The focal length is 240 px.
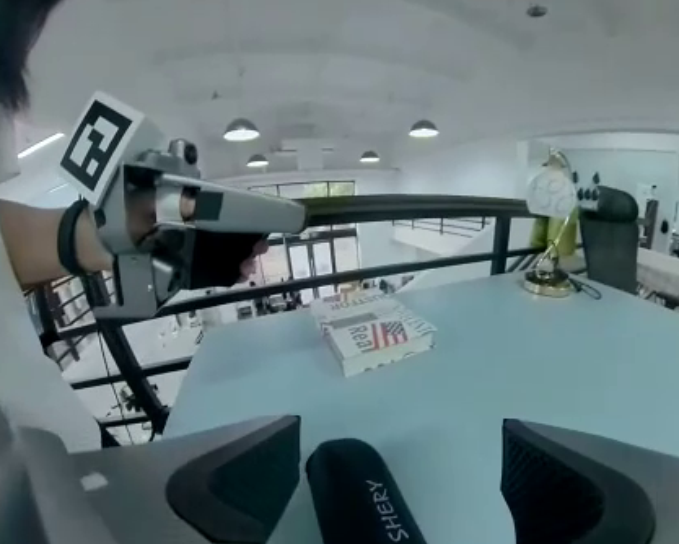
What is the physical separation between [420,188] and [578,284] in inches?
253.70

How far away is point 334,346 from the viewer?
38.2 centimetres

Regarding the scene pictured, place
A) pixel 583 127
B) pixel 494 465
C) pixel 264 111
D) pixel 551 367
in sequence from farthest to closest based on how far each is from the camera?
pixel 264 111
pixel 583 127
pixel 551 367
pixel 494 465

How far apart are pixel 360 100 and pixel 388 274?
5.31 metres

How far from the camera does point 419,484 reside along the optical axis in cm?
16.8

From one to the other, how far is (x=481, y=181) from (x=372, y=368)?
525.4 centimetres

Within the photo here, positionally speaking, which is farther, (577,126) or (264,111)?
(264,111)

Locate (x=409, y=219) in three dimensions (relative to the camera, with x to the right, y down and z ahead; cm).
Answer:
(21.2, -16.8, 73.7)

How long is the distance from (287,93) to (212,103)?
1.38m

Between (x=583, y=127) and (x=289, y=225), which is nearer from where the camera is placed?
(x=289, y=225)

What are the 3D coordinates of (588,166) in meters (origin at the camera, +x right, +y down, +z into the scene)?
(4.453, -2.189, 2.990)

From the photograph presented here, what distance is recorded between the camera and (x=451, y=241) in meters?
5.30

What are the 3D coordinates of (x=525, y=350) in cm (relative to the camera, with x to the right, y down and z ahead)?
(31.4, 13.2, 32.7)

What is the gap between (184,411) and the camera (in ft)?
0.98

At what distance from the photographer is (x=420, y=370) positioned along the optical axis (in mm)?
332

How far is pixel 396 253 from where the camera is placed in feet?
23.33

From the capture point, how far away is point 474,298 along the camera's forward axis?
22.15 inches

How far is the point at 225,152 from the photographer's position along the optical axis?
5878 mm

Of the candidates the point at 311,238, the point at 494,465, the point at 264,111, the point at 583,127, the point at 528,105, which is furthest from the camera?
the point at 311,238

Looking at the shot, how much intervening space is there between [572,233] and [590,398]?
1.14 meters

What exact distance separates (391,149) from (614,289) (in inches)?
282.02

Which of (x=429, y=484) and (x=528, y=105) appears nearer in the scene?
(x=429, y=484)

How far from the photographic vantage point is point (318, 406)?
0.29m
